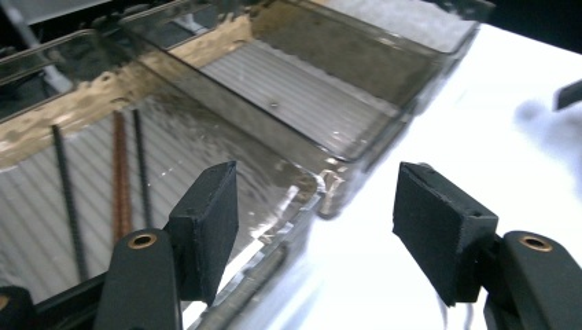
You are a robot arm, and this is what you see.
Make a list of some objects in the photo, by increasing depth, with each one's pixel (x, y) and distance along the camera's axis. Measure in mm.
brown rod: [121, 186]; 246 mm
black rod: [143, 179]; 254 mm
black rod: [62, 165]; 257 mm
clear plastic bin: [74, 83]; 278 mm
clear plastic bin: [330, 91]; 345 mm

